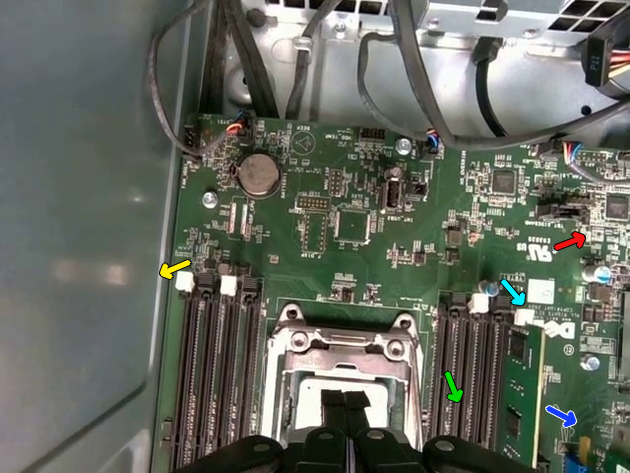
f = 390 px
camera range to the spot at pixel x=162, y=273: 0.188 m
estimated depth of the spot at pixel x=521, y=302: 0.192 m
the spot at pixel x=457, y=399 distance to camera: 0.187 m
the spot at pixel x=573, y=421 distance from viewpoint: 0.189 m
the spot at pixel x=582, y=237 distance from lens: 0.193 m
